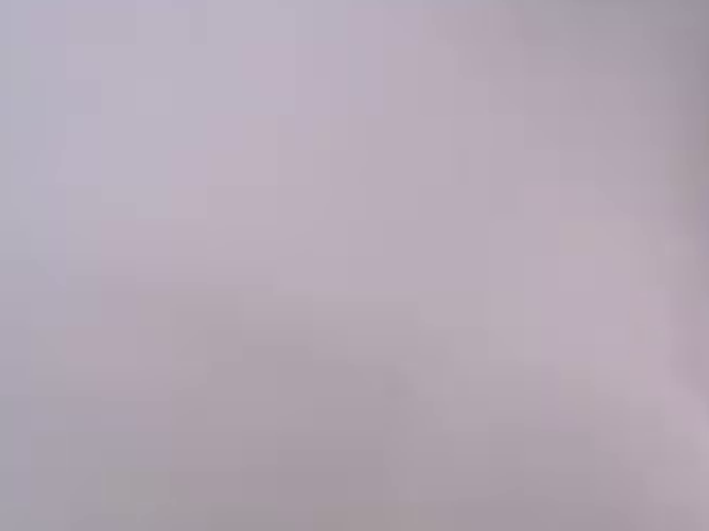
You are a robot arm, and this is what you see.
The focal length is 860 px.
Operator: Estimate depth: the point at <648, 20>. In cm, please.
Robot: About 20 centimetres
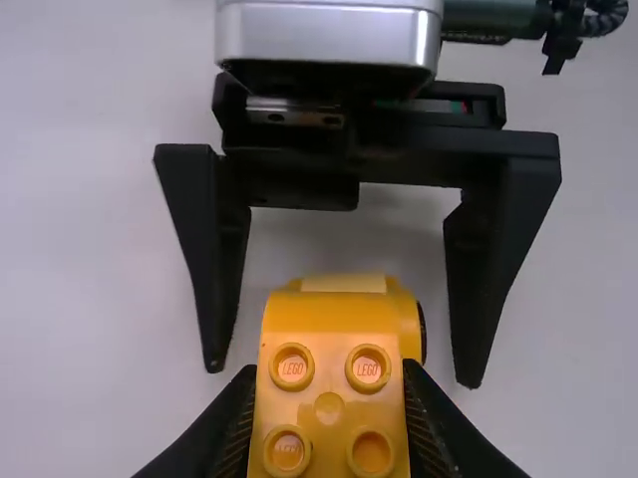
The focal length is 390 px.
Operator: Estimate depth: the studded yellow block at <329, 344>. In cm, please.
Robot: About 9 centimetres
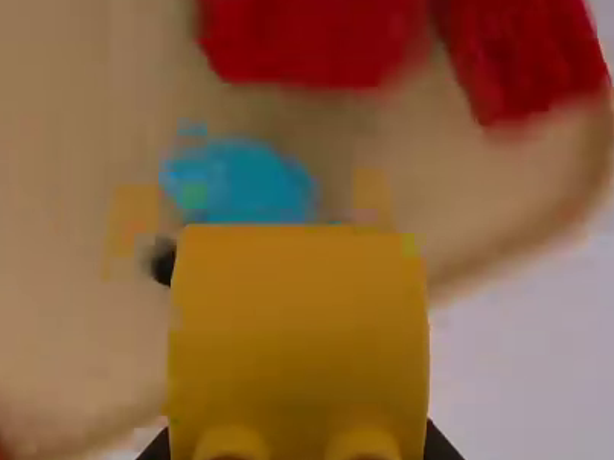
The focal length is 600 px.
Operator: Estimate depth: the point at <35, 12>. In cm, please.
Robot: About 17 centimetres
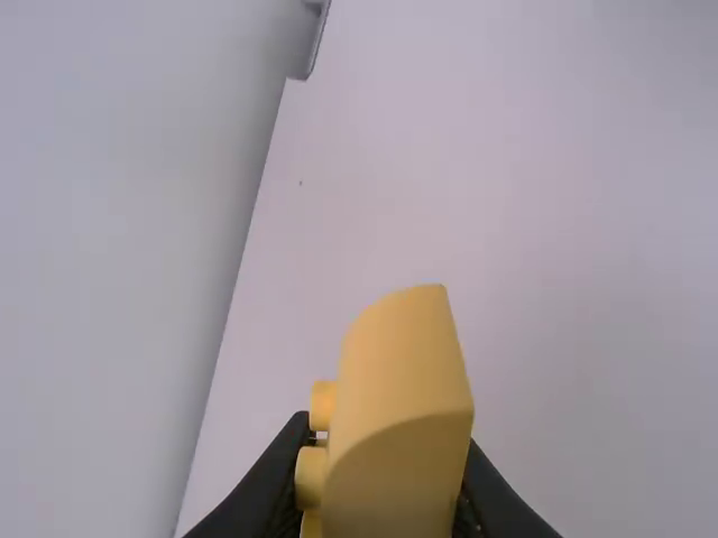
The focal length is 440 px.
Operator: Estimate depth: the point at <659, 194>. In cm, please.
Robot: About 20 centimetres
